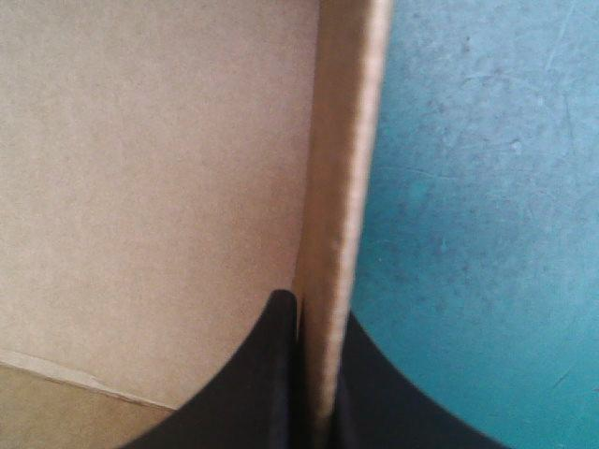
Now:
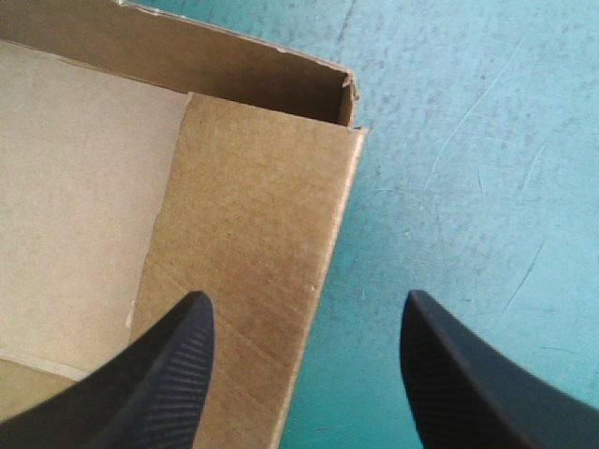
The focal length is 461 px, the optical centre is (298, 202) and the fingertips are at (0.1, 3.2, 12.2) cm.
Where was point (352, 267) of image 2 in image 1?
[425, 202]
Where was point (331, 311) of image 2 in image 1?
[396, 270]
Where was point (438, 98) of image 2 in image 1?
out of view
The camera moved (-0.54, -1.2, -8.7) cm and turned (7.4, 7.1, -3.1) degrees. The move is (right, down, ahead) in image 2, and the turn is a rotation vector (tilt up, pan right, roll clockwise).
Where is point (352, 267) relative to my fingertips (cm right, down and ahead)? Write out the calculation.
In image 1: (425, 202)
Lens distortion: small
Corrected for the turn = (425, 202) rotated by (-7.4, -7.1, 3.1) degrees = (364, 266)
Parallax in x = 364 − 352 = 12 px
Pixels from centre = 364 − 298 = 66 px
Depth = (focal length × move right − pixels from centre × move ahead) ÷ parallax = (461 × (-0.54) − 66 × (-8.7)) ÷ 12 = (-248.94 − (-574.2)) ÷ 12 = 325.26 ÷ 12 = 27.1 cm
Right of the camera = (x − centre x) × depth ÷ focal length = (352 − 298) × 27.1 ÷ 461 = 3.2 cm
Down from the camera = (y − centre y) × depth ÷ focal length = (267 − 202) × 27.1 ÷ 461 = 3.8 cm
Offset = (right, down, depth) − fingertips = (3.2, 3.8, 27.1) − (0.1, 3.2, 12.2) = (3.1, 0.6, 14.9) cm
Between the fingers? no
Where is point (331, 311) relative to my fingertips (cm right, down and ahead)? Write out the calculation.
In image 1: (396, 270)
Lens distortion: small
Corrected for the turn = (396, 270) rotated by (-7.4, -7.1, 3.1) degrees = (334, 334)
Parallax in y = 334 − 311 = 23 px
Pixels from centre = 334 − 202 = 132 px
Depth = (focal length × move down − pixels from centre × move ahead) ÷ parallax = (461 × (-1.2) − 132 × (-8.7)) ÷ 23 = (-553.2 − (-1148.4)) ÷ 23 = 595.2 ÷ 23 = 25.9 cm
Right of the camera = (x − centre x) × depth ÷ focal length = (331 − 298) × 25.9 ÷ 461 = 1.9 cm
Down from the camera = (y − centre y) × depth ÷ focal length = (311 − 202) × 25.9 ÷ 461 = 6.1 cm
Offset = (right, down, depth) − fingertips = (1.9, 6.1, 25.9) − (0.1, 3.2, 12.2) = (1.8, 2.9, 13.7) cm
Between the fingers? no
